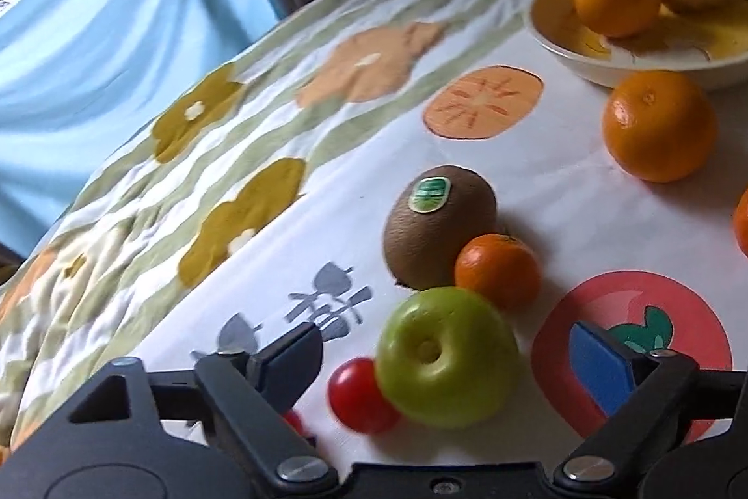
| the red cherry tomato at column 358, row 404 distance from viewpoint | 180 millimetres |
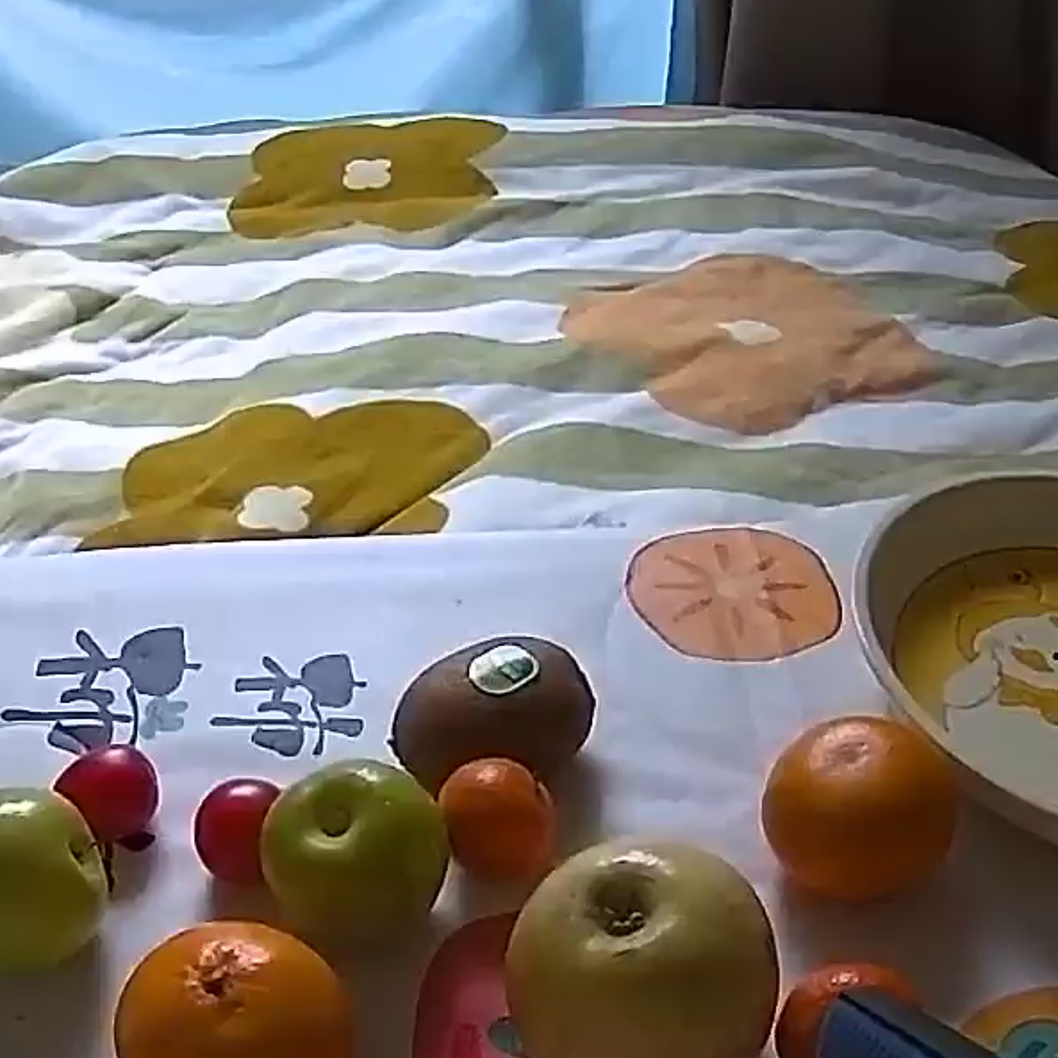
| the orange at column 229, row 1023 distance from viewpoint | 317 millimetres |
